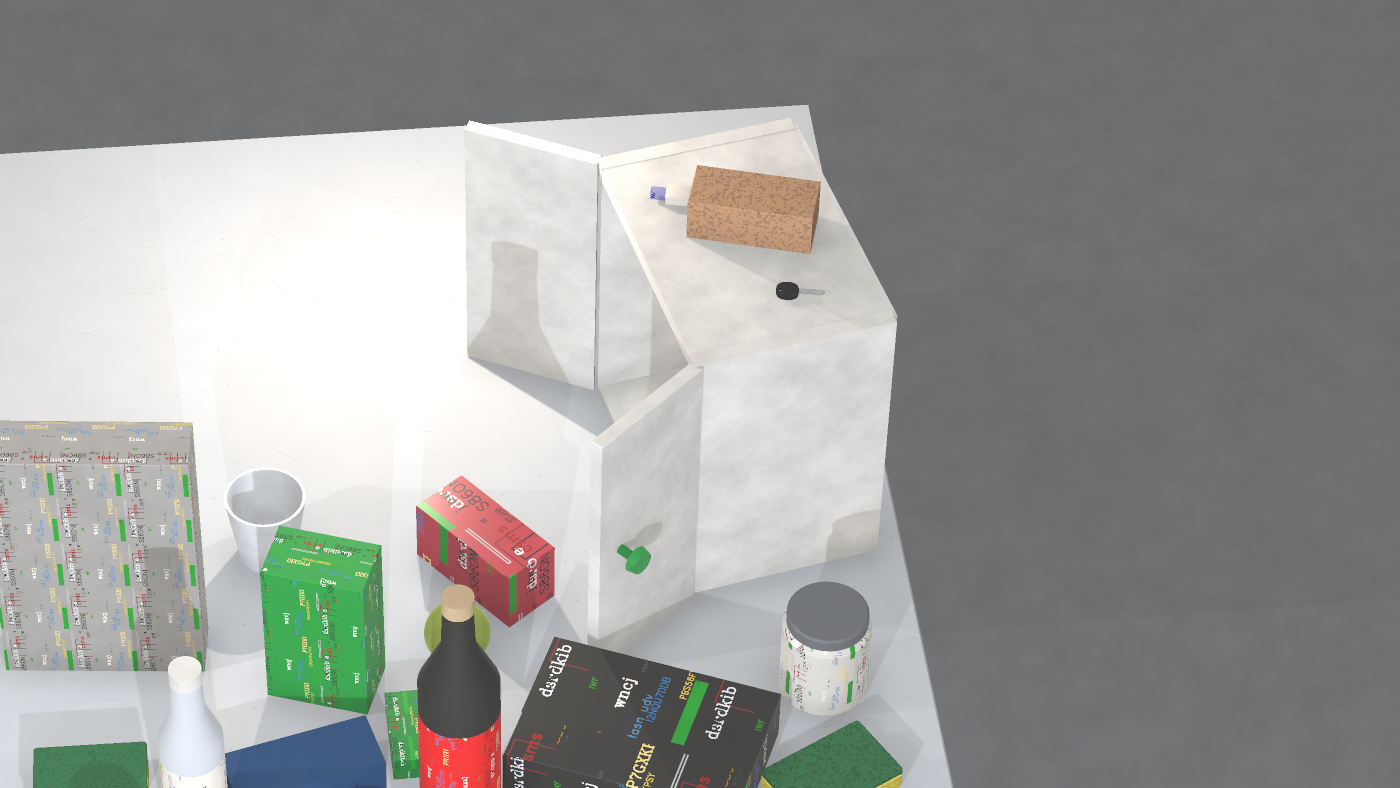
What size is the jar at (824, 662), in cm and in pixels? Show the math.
Physical size ≈ 12.8 cm
Edge pixels: (821, 714), (830, 582)
Apparent size = √((830 - 821)² + (714 - 582)²) = 132 px
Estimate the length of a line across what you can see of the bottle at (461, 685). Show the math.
Physical size ≈ 7.5 cm
Edge pixels: (417, 685), (500, 685)
Apparent size = 500 - 417 = 83 px
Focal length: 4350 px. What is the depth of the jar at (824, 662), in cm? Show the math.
Depth = focal length × physical size / apparent size = 4350 × 12.8 / 132 = 421.8 cm
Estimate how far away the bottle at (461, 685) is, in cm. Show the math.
Depth = focal length × physical size / apparent size = 4350 × 7.5 / 83 = 393.1 cm
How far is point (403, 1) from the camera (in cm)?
620.1
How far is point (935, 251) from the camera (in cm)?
587.3
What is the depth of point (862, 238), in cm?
588.7
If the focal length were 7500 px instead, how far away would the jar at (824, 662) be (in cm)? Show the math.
Depth = focal length × physical size / apparent size = 7500 × 12.8 / 132 = 727.3 cm
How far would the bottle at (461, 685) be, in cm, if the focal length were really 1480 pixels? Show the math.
Depth = focal length × physical size / apparent size = 1480 × 7.5 / 83 = 133.7 cm
